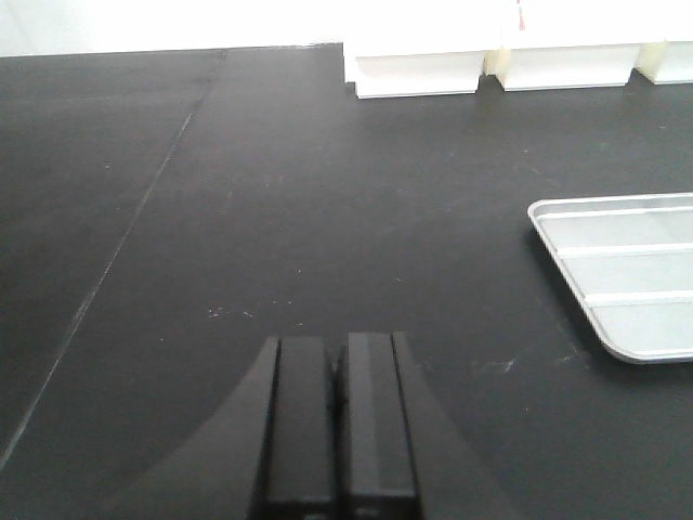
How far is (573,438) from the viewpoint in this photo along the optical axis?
0.808 feet

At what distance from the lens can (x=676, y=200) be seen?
0.38 m

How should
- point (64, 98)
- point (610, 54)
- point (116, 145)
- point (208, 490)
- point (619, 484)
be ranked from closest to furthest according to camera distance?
point (208, 490) < point (619, 484) < point (116, 145) < point (610, 54) < point (64, 98)

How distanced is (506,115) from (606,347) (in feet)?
1.00

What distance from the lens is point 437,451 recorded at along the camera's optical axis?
0.08 meters

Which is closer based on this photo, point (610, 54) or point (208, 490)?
point (208, 490)

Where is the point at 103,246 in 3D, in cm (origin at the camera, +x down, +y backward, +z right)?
(0.6, -38.0, -16.4)

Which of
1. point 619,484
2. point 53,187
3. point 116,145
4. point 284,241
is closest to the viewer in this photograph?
point 619,484

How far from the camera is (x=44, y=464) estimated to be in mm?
247

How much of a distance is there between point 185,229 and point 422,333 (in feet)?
0.63

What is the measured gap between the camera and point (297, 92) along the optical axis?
0.60m

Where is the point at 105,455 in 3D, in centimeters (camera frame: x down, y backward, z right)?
(10.0, -24.9, -10.6)

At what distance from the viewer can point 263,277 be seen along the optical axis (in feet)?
1.13

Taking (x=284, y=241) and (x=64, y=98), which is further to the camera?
(x=64, y=98)

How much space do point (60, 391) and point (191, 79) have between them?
45.7cm

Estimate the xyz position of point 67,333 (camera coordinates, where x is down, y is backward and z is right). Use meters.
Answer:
(0.055, -0.313, -0.155)

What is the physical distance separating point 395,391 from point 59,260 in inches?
13.44

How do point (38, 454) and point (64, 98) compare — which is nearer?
point (38, 454)

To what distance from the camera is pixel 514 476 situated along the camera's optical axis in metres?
0.23

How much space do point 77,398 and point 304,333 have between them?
0.12 metres

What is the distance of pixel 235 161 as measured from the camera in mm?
473

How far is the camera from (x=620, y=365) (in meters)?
0.28

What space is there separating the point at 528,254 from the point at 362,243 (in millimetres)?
110
